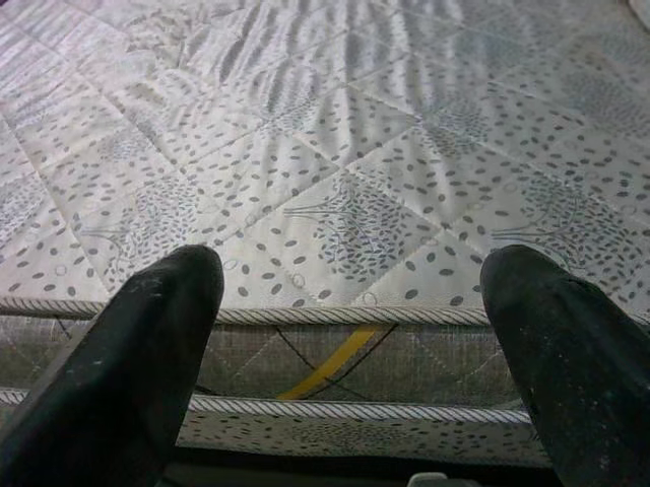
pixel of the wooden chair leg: not visible
